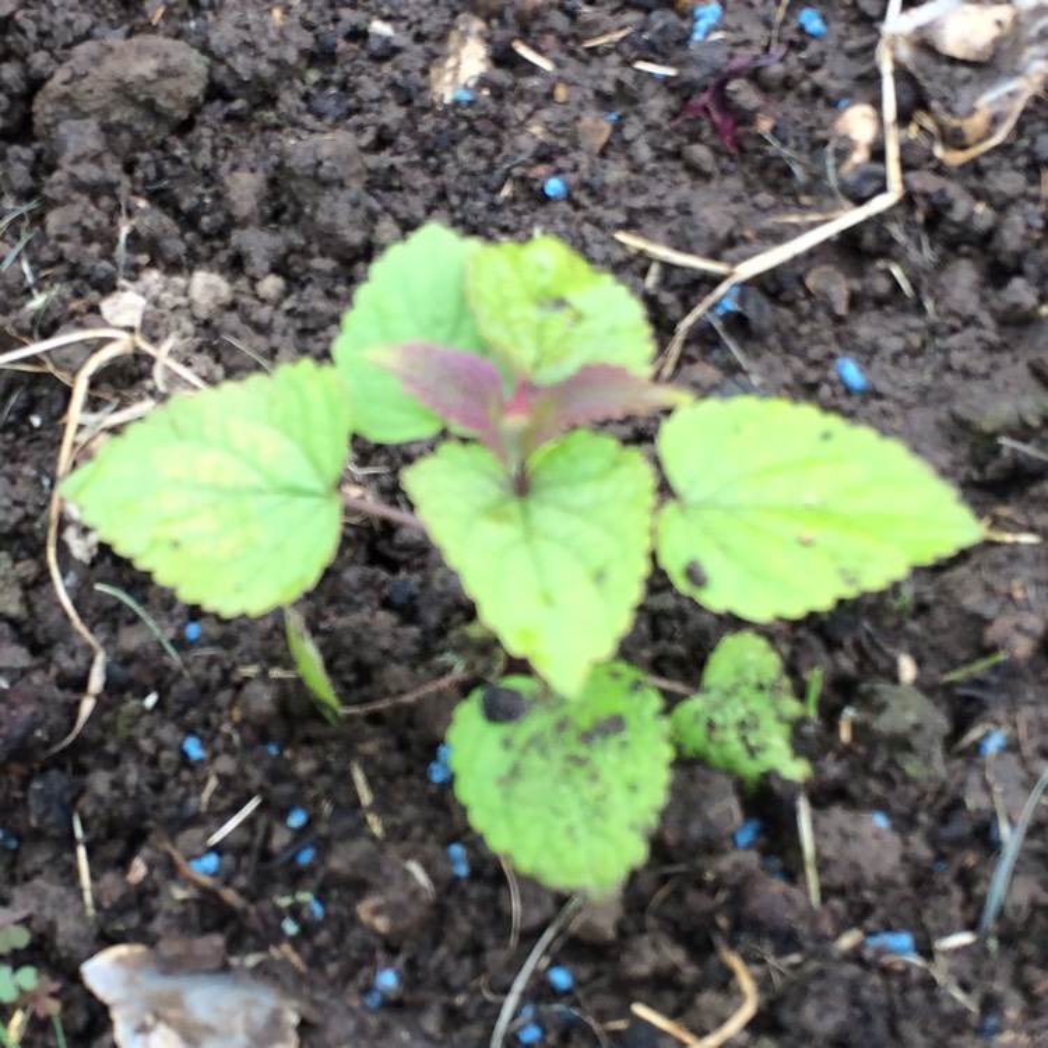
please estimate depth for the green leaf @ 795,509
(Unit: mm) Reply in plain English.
In this image, the depth of the green leaf @ 795,509 is roughly 213 millimetres.
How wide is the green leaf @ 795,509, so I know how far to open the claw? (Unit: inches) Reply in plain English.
The width of the green leaf @ 795,509 is 1.0 inches.
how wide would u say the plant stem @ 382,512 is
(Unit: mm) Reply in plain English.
In reality, the plant stem @ 382,512 is 2 millimetres wide.
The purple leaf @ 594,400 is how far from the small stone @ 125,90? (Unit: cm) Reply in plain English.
The segment joining the small stone @ 125,90 and the purple leaf @ 594,400 has a length of 11.8 centimetres.
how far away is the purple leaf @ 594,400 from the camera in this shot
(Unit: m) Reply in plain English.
Relative to the camera, the purple leaf @ 594,400 sits at a depth of 0.213 metres.
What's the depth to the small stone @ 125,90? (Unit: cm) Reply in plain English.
The small stone @ 125,90 lies at roughly 29.0 centimetres from the camera.
